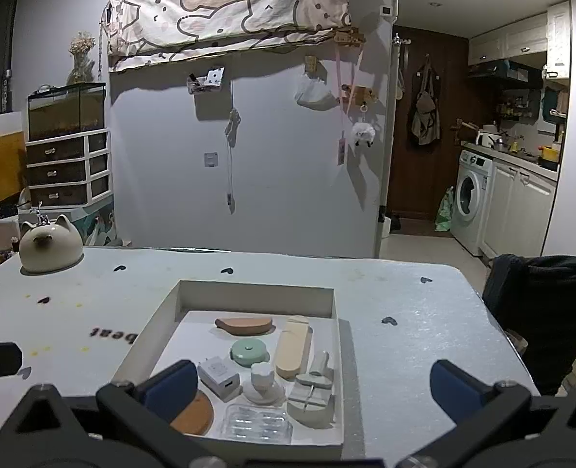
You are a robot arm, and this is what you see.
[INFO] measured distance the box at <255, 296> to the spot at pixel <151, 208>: 1.04 m
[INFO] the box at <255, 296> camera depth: 0.60 m
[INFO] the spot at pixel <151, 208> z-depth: 1.47 m
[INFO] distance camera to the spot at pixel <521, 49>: 1.93 m
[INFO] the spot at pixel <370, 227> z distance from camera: 1.40 m
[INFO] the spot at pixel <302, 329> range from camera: 0.53 m
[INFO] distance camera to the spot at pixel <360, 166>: 1.33 m
